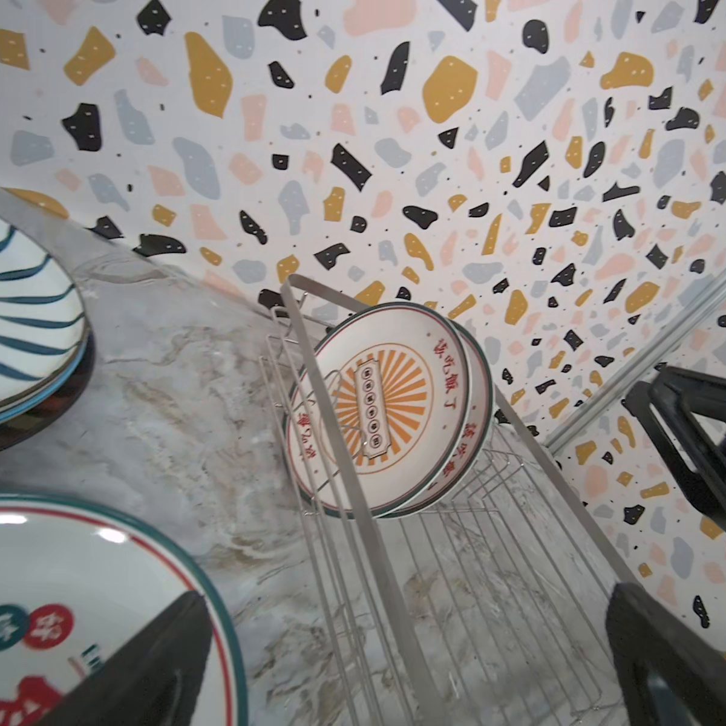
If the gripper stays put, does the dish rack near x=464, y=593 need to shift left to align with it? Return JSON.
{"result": true}
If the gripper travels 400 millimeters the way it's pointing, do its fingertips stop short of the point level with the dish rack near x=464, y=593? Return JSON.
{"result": false}
